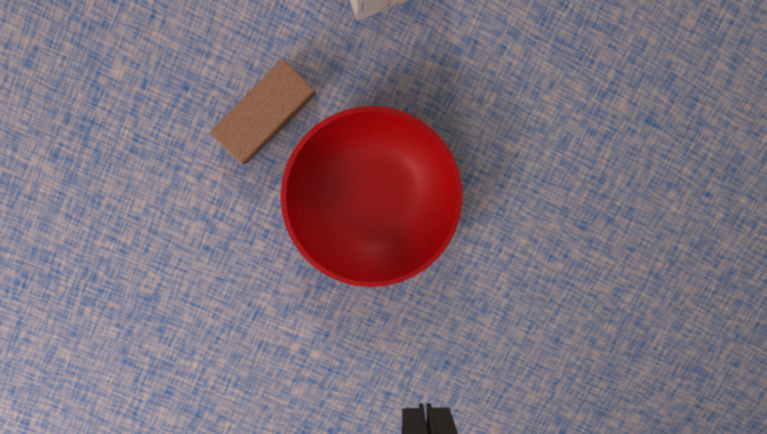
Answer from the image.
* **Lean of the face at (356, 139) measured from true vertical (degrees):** 48
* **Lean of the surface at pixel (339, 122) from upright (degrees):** 27
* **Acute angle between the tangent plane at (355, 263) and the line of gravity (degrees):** 36
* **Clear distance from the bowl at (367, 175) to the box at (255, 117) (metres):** 0.019
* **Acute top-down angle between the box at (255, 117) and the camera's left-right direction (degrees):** 44
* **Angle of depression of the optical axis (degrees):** 80
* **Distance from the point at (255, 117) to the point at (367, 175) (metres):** 0.074
